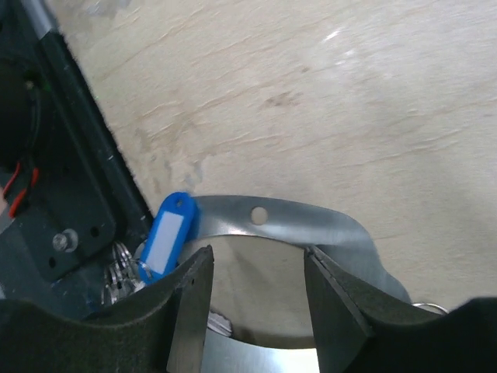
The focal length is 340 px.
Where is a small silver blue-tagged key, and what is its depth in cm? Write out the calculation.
Location: (176, 214)
Edges: (150, 231), (183, 245)
Apparent size = sqrt((183 - 150)**2 + (245 - 231)**2) = 36 px
Physical size ~ 1.9 cm
Depth = focal length * physical size / apparent size = 340 * 1.9 / 36 = 17.9 cm
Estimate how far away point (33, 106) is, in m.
0.185
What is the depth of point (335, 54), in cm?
14.5
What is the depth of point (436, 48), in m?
0.131
